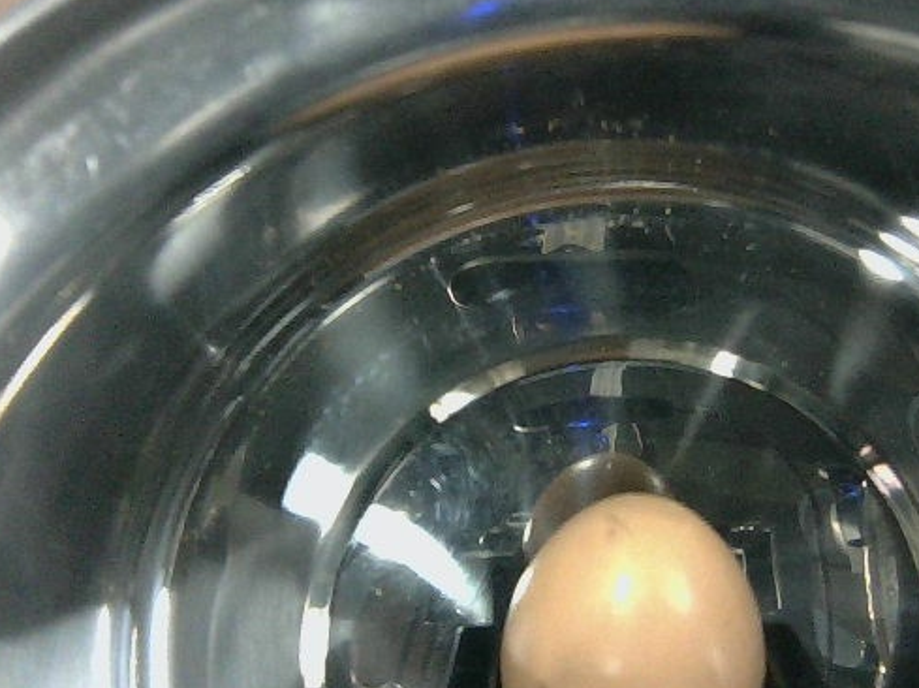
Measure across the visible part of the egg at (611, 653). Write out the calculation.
Actual size ≈ 3.9 cm
Edge pixels: (502, 653), (763, 653)
Size in pixels = 763 - 502 = 261 px
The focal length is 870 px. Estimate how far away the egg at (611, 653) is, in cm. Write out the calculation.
Distance from the camera = focal length * actual size / size in pixels = 870 * 3.9 / 261 = 13.0 cm
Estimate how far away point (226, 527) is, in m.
0.167
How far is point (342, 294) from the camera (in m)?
0.161
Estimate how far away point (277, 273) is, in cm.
14.3
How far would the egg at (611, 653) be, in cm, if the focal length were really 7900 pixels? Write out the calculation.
Distance from the camera = focal length * actual size / size in pixels = 7900 * 3.9 / 261 = 118.0 cm
